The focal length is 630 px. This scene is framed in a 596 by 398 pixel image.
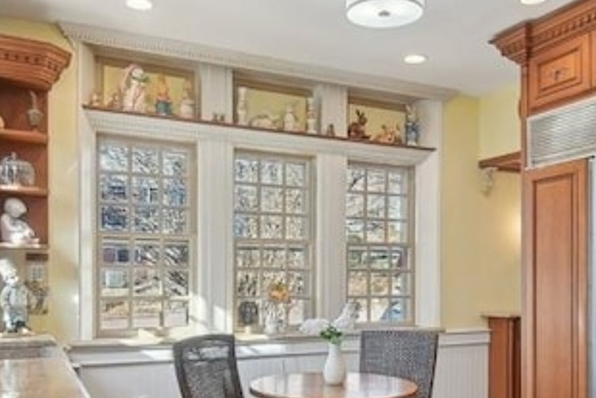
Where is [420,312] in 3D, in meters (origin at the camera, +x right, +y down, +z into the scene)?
(0.98, 0.91, 4.95)

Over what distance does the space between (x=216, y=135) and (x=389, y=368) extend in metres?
1.91

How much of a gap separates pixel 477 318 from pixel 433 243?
738mm

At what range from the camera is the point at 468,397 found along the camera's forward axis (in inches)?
188

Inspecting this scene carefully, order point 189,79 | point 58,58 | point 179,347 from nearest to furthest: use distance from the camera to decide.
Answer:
point 179,347, point 58,58, point 189,79

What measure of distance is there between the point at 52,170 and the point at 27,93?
0.45 metres

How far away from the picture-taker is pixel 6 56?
3.55 metres

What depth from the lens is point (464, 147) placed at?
5080 mm

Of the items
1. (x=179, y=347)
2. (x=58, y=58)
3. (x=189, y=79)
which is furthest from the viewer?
(x=189, y=79)

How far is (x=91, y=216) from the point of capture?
3944 millimetres

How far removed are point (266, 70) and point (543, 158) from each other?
76.8 inches

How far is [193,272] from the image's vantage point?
429 centimetres

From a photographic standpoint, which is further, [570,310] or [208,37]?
[208,37]

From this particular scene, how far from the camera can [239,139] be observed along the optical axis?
4.38m

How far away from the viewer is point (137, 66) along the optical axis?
426 cm

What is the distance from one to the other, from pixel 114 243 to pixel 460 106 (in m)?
2.85

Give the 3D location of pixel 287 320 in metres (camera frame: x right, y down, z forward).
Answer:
(-0.07, 0.88, 4.51)

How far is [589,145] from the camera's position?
10.5ft

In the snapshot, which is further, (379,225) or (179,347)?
(379,225)

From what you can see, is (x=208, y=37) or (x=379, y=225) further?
(x=379, y=225)

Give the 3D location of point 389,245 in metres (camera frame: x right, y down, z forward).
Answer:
(0.73, 0.37, 4.96)

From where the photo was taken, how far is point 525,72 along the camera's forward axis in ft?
12.0

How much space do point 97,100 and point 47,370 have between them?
214cm
